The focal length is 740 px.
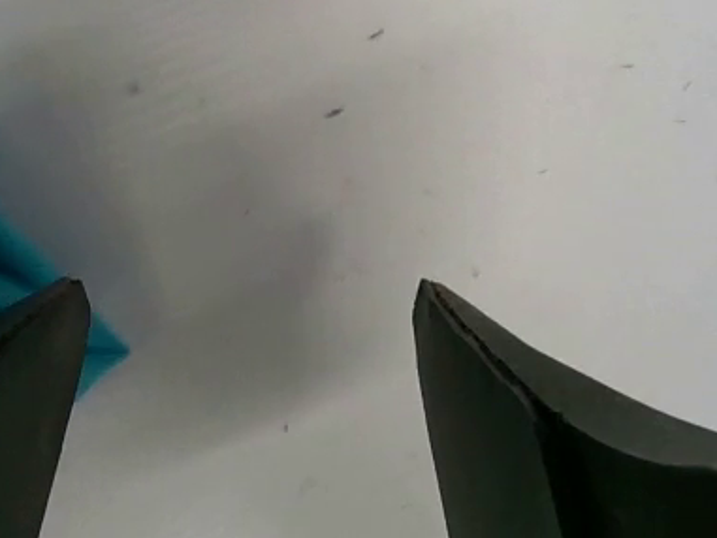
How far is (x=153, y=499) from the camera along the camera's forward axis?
0.22m

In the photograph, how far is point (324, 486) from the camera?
24.5cm

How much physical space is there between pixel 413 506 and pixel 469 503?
0.536 ft

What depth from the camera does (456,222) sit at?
22.3 centimetres

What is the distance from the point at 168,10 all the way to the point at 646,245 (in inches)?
7.27

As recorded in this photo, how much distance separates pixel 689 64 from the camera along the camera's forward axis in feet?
0.78

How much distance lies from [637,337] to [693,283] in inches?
1.15

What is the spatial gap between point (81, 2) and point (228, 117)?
0.04 meters

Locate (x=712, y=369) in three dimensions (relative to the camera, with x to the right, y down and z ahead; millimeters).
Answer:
(144, 40, 316)

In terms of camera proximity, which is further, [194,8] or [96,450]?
[96,450]

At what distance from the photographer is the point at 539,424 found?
85 millimetres

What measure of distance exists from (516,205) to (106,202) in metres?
0.12

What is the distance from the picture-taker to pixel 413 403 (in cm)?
24.7

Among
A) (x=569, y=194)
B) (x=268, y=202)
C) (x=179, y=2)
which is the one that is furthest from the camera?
(x=569, y=194)

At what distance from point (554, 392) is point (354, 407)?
0.488ft

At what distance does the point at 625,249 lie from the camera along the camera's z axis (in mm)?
261

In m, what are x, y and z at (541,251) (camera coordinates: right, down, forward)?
(0.058, -0.006, 0.244)

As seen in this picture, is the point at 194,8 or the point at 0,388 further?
the point at 194,8

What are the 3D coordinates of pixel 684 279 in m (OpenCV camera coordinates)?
(0.119, 0.003, 0.283)

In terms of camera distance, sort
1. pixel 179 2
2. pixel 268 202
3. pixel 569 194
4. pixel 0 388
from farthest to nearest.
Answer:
pixel 569 194
pixel 268 202
pixel 179 2
pixel 0 388

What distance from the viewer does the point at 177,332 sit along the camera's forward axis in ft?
0.64

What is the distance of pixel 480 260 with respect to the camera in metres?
0.23

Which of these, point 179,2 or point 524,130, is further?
point 524,130
